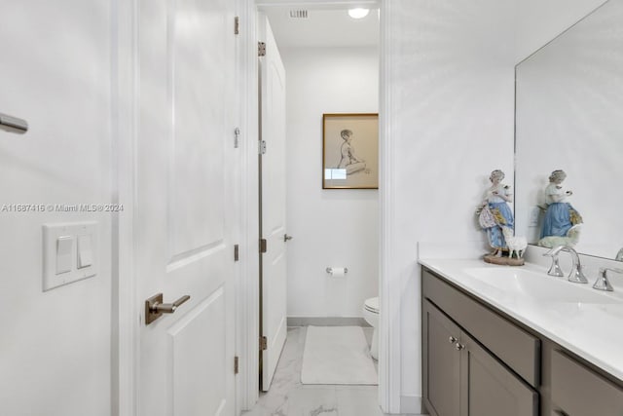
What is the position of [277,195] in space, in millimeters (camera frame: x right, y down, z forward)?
(-242, -91, 2189)

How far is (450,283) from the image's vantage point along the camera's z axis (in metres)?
1.33

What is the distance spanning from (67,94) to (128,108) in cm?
16

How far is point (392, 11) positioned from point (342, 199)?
157 cm

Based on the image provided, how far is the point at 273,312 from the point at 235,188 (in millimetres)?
907

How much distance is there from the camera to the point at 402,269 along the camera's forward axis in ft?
5.59

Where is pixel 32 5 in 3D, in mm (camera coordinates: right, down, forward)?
(-460, -334, 500)

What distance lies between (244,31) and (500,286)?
1.85m

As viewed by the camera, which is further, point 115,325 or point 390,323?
point 390,323

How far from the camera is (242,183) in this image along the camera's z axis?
5.45 feet

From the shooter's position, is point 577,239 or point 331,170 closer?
point 577,239

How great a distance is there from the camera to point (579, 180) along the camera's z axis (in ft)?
4.35

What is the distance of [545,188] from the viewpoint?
1.51 metres

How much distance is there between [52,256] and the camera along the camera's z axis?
0.53 meters

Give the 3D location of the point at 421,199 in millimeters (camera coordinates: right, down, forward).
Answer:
(616, -49, 1709)

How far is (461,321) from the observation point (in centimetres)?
121

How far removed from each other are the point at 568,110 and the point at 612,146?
0.32m

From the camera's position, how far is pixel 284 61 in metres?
2.88

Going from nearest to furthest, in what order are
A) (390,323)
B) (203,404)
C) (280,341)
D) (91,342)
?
(91,342) → (203,404) → (390,323) → (280,341)

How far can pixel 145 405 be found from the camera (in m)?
0.80

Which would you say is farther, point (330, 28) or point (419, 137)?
point (330, 28)

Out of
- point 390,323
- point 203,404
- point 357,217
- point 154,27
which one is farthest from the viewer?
point 357,217

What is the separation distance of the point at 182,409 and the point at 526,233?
1806mm
